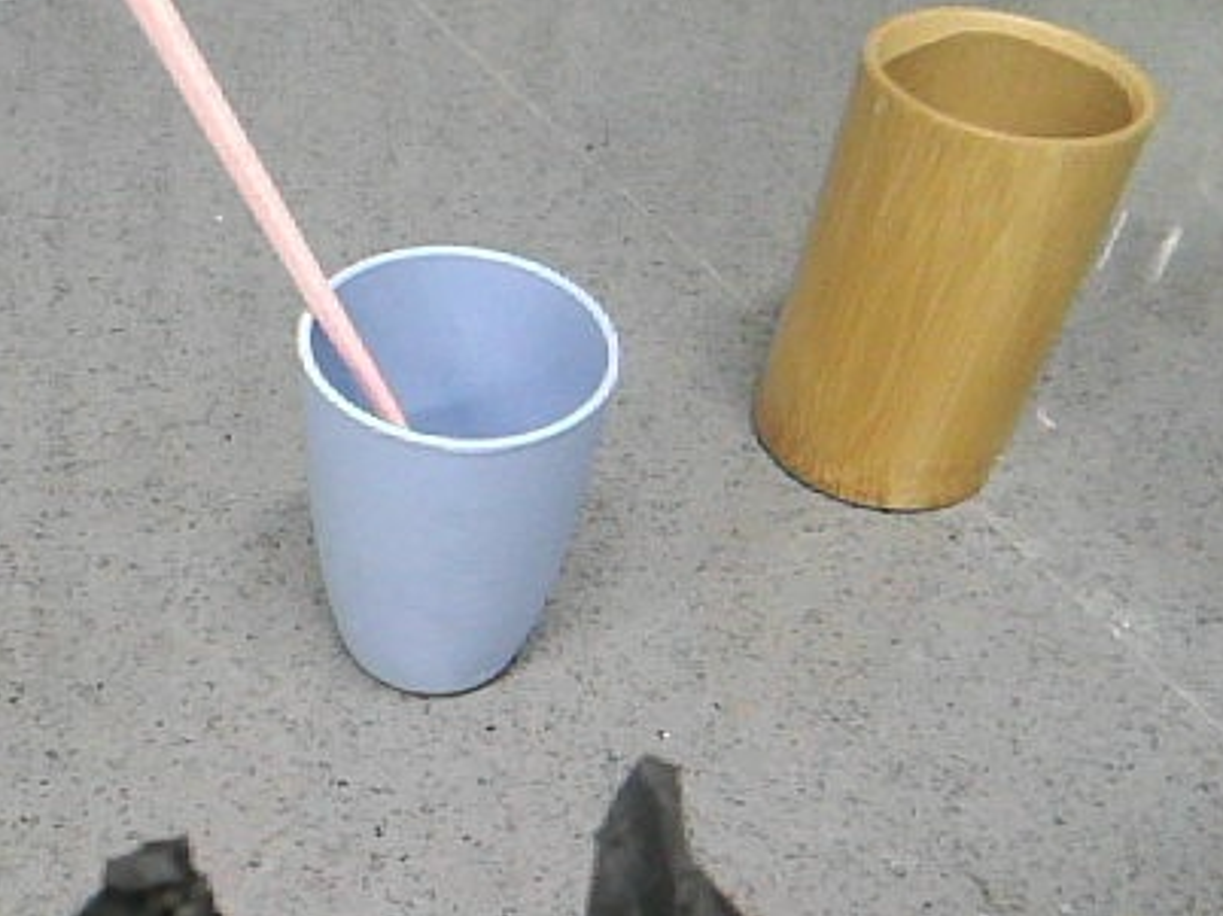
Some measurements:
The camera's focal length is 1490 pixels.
What width must the gripper clear to close on the cup at pixel (454, 464)? I need it in mm.
Answer: 71
What's the distance from my viewpoint to the chopstick at pixel (244, 162)? I need it in mm.
Answer: 334
Estimate, in the real 3D scene, the distance from the cup at pixel (454, 464) to the chopstick at pixel (244, 162). I need it in mm.
Answer: 82
